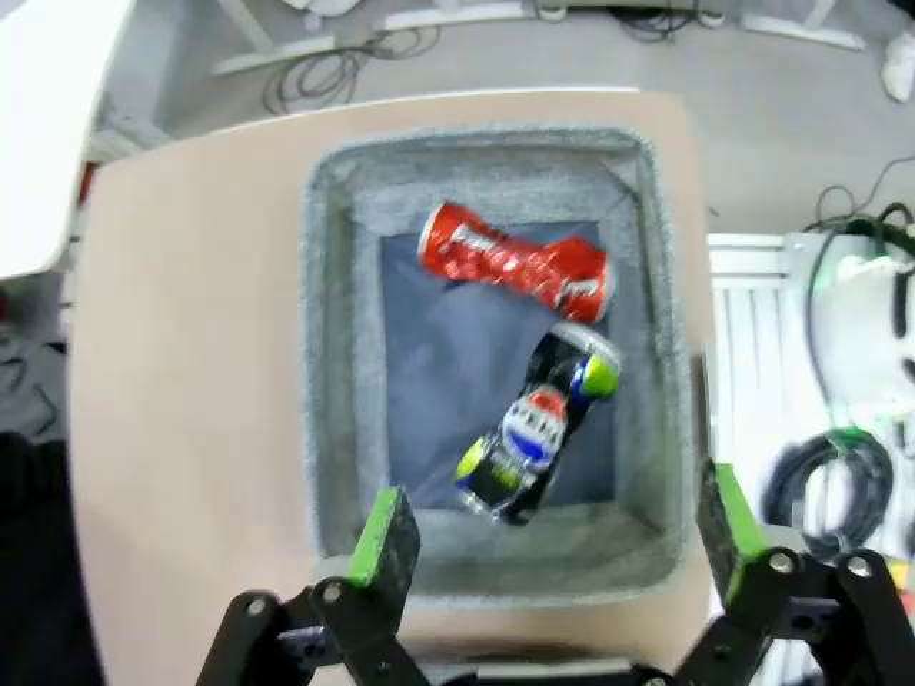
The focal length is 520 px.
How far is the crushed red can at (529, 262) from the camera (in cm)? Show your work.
True size ≈ 12.8 cm
Opposite edges: (423, 227), (612, 290)
Size in pixels = sqrt((612 - 423)^2 + (290 - 227)^2) = 199 px
Depth = focal length * true size / size in pixels = 520 * 12.8 / 199 = 33.4 cm
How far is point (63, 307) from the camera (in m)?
1.373
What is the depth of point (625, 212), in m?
0.346
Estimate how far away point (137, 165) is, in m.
0.438
